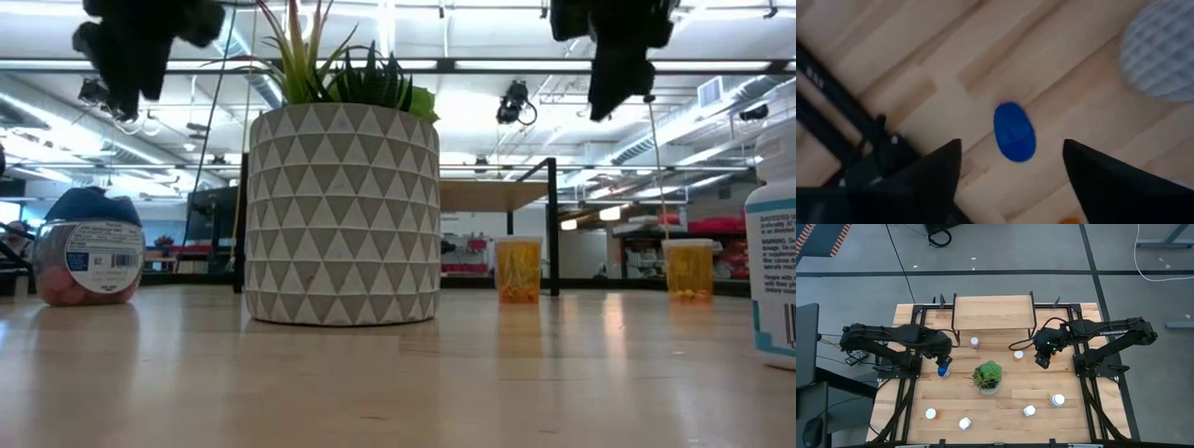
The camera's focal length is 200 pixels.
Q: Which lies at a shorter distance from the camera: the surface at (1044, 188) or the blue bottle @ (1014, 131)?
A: the blue bottle @ (1014, 131)
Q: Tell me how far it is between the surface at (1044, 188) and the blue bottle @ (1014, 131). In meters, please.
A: 0.159 meters
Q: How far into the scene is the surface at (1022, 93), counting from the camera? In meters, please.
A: 0.285 meters
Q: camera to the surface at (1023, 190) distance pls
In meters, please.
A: 0.316 meters
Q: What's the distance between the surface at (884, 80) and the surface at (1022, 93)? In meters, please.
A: 0.196 meters
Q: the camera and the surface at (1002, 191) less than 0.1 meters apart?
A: no
